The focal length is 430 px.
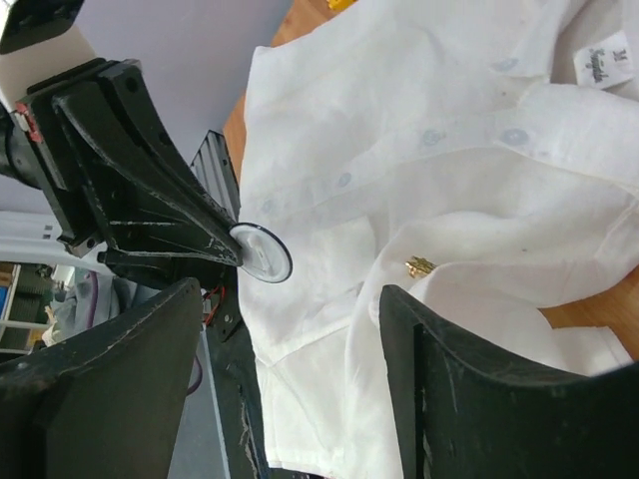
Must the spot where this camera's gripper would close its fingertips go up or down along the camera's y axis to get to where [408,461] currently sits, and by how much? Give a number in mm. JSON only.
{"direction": "down", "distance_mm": 38}

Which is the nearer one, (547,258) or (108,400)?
(108,400)

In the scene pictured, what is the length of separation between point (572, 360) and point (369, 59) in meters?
0.28

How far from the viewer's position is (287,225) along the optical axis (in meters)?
0.37

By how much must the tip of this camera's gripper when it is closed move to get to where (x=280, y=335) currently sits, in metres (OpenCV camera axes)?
(-0.018, 0.052, 0.157)

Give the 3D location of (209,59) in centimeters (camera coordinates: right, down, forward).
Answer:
(-18.0, -29.3, 68.6)

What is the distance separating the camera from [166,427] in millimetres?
110

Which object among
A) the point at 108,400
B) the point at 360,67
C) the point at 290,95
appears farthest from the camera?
the point at 290,95

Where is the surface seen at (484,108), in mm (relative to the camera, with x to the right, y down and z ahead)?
(108, -86, 283)

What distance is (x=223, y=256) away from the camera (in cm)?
24.5

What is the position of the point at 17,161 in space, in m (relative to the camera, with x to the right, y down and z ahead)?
(-0.172, -0.045, 0.236)

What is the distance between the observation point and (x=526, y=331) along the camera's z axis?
0.20 m

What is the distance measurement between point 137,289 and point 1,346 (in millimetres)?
4008

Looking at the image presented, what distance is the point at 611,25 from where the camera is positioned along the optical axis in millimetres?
233

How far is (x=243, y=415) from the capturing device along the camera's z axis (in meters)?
0.45

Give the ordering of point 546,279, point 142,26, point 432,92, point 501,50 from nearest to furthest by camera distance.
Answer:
point 546,279
point 501,50
point 432,92
point 142,26

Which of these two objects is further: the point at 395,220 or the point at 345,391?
the point at 395,220

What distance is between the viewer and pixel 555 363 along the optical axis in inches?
7.86

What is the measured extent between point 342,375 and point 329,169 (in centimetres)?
17.6

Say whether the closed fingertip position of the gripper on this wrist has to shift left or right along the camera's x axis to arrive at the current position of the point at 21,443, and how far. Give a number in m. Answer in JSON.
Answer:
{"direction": "left", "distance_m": 0.029}

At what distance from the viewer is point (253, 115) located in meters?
0.46

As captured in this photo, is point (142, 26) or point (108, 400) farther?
point (142, 26)

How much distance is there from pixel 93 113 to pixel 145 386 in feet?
0.53

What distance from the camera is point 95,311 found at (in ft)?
2.63

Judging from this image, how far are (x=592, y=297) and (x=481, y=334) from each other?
7.6 cm

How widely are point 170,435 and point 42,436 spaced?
0.06 meters

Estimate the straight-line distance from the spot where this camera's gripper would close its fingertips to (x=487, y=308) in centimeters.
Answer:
9.8
